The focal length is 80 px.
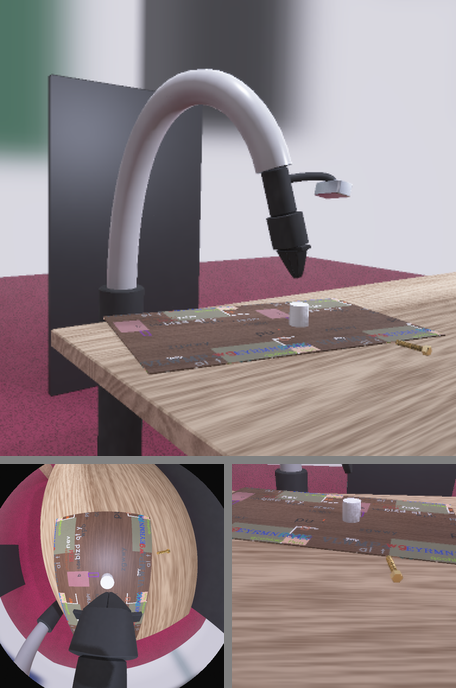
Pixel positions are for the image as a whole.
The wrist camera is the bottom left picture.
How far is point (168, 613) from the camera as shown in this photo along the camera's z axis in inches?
10.78

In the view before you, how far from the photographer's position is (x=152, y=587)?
0.774ft

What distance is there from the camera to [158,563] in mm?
219

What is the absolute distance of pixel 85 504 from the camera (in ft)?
0.542

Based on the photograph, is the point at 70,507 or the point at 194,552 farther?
the point at 194,552

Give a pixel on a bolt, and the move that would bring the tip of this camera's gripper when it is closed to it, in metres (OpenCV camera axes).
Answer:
[162, 551], offset (0.156, -0.104, 0.060)

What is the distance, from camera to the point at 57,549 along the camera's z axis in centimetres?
18.9

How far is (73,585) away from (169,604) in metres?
0.364

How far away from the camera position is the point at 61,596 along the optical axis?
0.222 metres

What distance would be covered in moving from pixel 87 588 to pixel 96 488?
12.96 inches

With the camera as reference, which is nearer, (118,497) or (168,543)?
(118,497)

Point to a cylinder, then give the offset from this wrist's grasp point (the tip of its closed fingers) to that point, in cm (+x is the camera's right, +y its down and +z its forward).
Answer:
[107,581], offset (-0.5, -2.0, 4.1)

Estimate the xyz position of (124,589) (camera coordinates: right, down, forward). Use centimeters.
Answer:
(3.5, 3.8, 22.8)

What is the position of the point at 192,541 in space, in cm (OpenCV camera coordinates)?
(35.1, -15.2, 20.7)

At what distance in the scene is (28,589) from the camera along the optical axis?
2.731 feet

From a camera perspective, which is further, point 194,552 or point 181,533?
point 194,552

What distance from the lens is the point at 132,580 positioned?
0.224 metres

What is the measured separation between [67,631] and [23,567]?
52.46 inches

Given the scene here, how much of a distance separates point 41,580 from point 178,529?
1.395 meters
